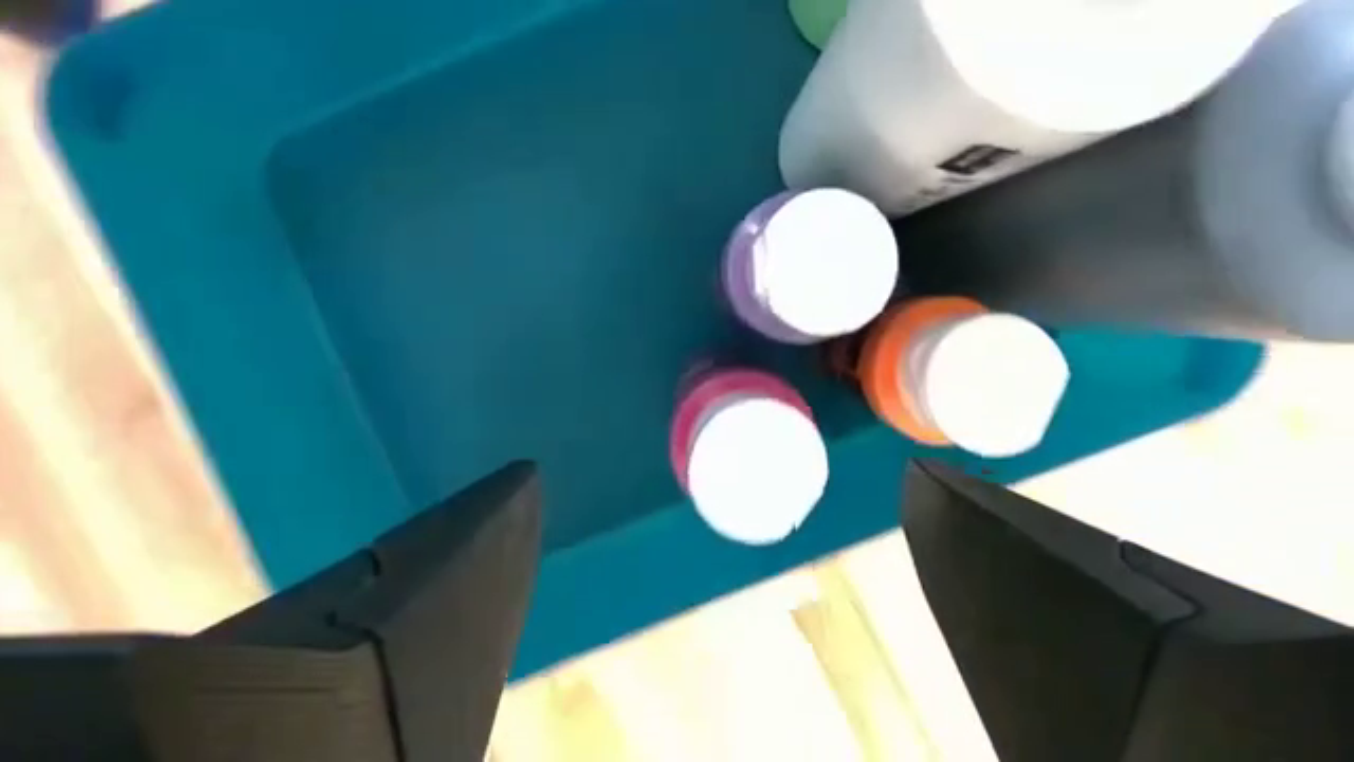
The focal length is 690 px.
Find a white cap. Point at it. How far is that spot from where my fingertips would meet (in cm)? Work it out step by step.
Where the fingertips would meet: pixel (739, 494), depth ≈ 10.9 cm
White cap: pixel (758, 451), depth ≈ 13.3 cm
Forward = object depth - fingertip depth = 13.3 - 10.9 = 2.4 cm
Right of the fingertips ≈ 0.6 cm
Down from the fingertips ≈ -0.4 cm
Distance = √(forward² + right² + down²) = √(2.4² + 0.6² + (-0.4)²) = 2.5 cm
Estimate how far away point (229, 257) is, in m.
0.201
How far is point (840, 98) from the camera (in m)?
0.144
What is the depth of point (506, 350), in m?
0.231
